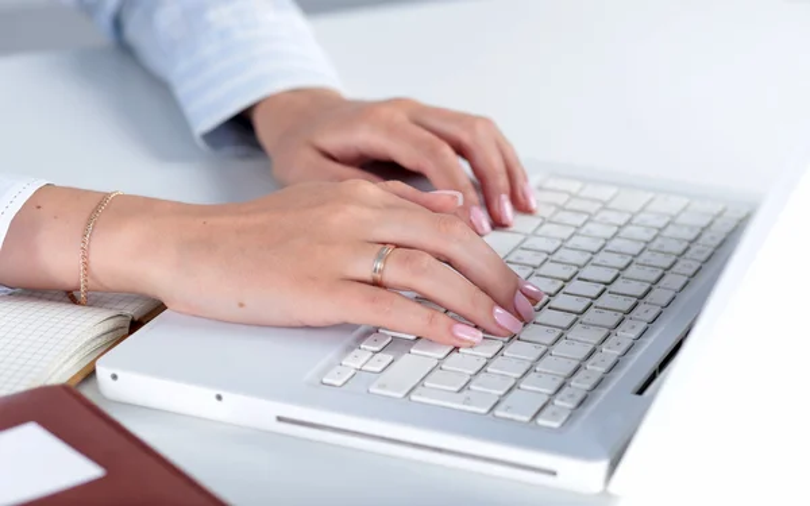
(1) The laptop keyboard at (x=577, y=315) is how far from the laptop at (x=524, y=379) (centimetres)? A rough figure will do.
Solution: About 8 cm
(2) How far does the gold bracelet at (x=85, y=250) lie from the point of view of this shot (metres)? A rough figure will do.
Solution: About 0.89 m
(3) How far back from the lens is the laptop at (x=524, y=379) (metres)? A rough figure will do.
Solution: About 0.80 m
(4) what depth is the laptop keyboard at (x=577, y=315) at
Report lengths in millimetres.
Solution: About 865 mm
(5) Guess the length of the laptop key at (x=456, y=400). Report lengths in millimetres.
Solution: About 36 mm
